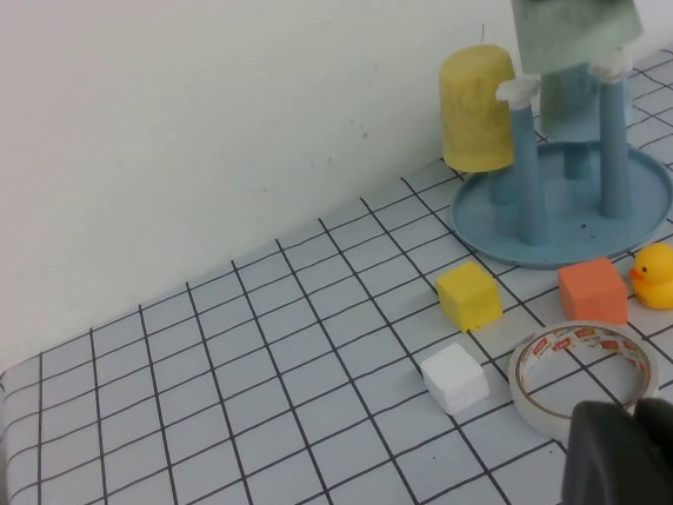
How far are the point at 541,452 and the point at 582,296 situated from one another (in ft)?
0.378

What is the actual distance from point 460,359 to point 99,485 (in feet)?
0.894

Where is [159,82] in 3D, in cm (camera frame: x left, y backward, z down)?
(14.5, -59.9, -13.9)

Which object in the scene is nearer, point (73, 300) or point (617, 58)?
point (617, 58)

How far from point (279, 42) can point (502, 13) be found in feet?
0.748

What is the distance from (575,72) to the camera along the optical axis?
0.562 meters

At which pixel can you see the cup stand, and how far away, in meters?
[566, 234], 0.597 meters

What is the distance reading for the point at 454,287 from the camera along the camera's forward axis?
53.1 cm

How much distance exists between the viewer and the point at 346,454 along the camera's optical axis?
0.477 metres

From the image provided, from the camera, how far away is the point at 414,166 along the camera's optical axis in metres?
0.740

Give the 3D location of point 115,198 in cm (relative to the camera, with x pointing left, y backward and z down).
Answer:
(19.1, -62.9, -4.7)

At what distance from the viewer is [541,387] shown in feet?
1.568

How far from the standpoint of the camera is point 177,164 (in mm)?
637

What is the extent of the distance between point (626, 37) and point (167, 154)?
0.376 metres

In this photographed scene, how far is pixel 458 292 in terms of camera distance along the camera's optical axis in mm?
526

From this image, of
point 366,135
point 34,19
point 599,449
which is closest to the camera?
point 599,449

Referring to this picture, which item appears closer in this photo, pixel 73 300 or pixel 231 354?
pixel 231 354

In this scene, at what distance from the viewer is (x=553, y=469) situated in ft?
1.406
